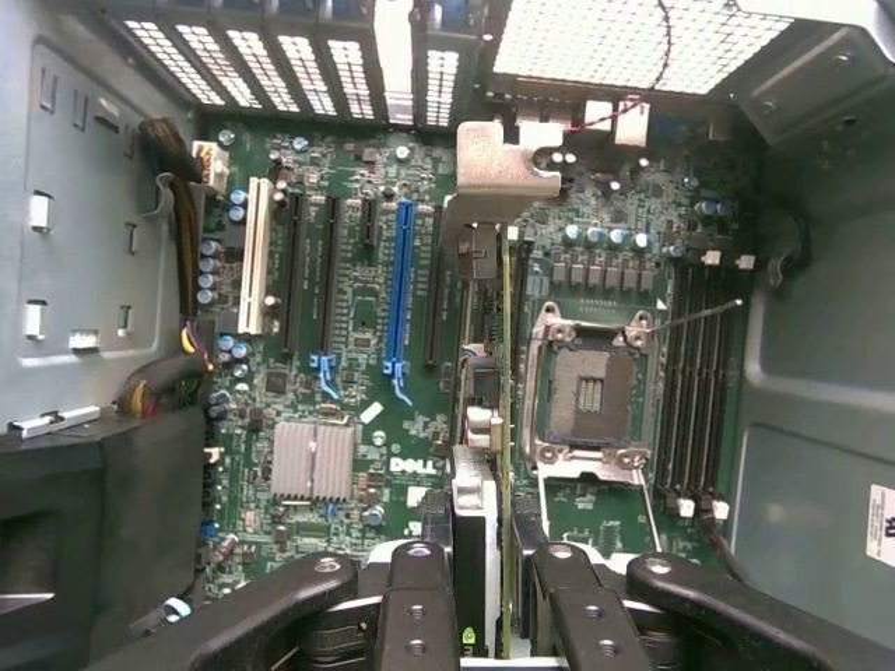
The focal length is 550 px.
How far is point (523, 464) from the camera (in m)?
0.322
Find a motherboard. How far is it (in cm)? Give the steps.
Location: (358, 345)
Opposite edges: (217, 358), (739, 358)
Apparent size = 739 - 217 = 522 px
True size ≈ 30.3 cm
Depth = focal length · true size / apparent size = 550 · 30.3 / 522 = 31.9 cm
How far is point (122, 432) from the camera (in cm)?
21.6
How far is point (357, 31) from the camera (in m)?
0.212
